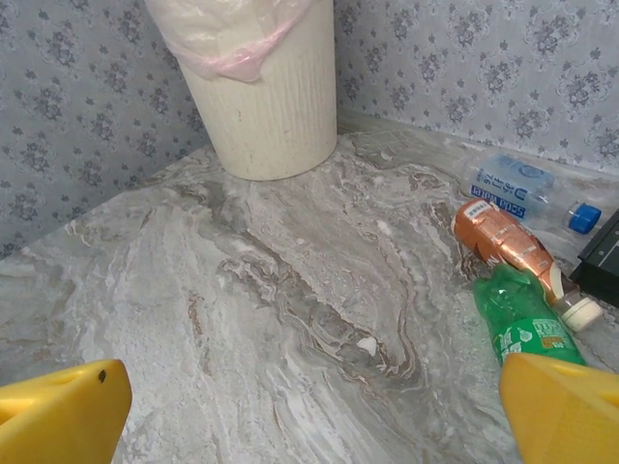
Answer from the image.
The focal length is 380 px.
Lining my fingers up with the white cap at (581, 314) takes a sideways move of 0.25m to the right.
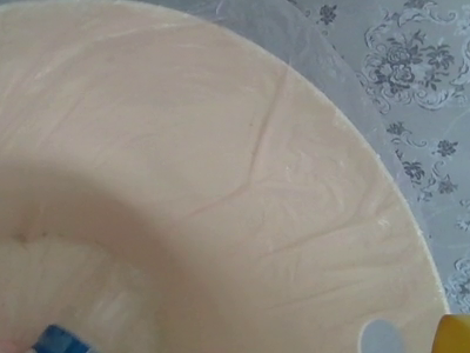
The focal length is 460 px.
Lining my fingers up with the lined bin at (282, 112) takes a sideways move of 0.04m to the right.
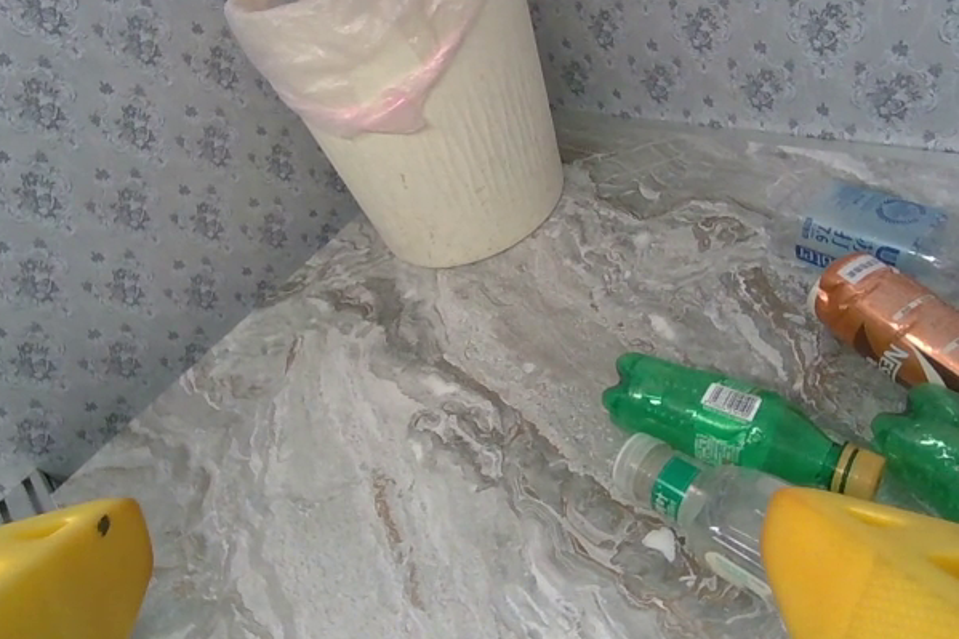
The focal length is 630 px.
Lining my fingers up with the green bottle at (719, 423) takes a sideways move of 0.16m to the right.
